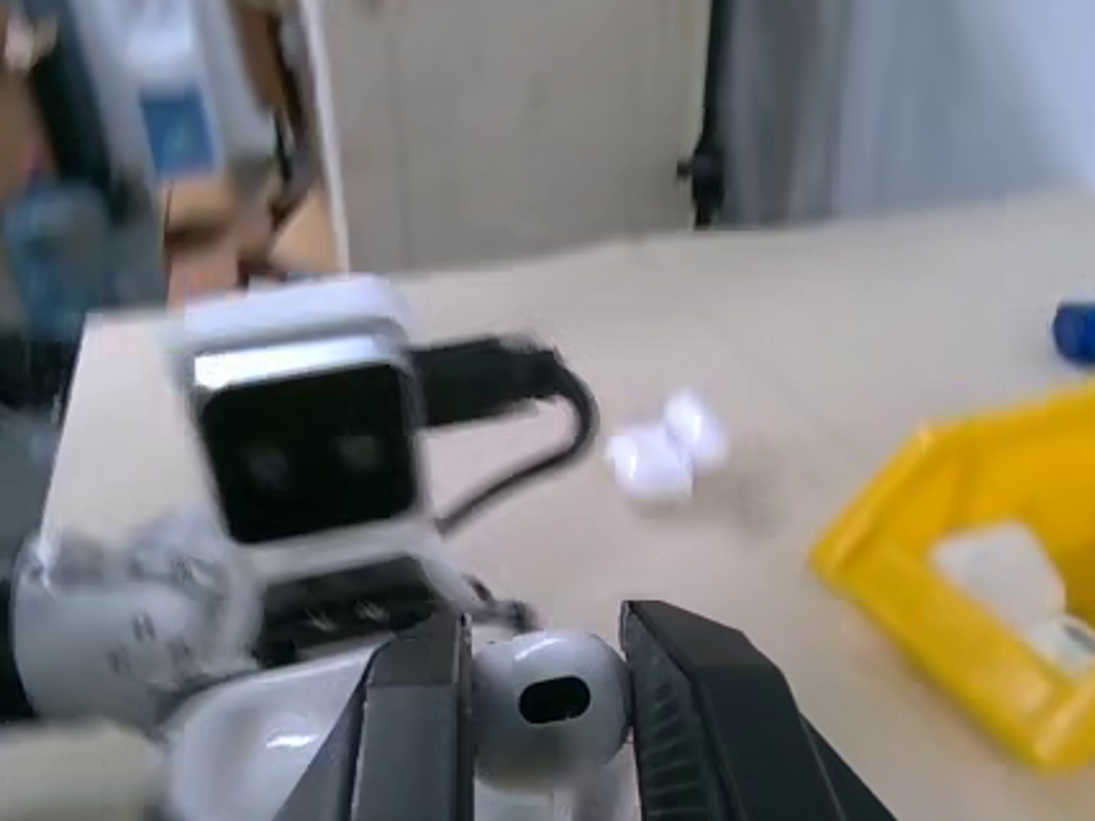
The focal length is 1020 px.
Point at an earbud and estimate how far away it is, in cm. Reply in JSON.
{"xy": [550, 688], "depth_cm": 9.6}
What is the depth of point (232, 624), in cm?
24.8
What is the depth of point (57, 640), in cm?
28.3
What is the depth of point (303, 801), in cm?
6.9
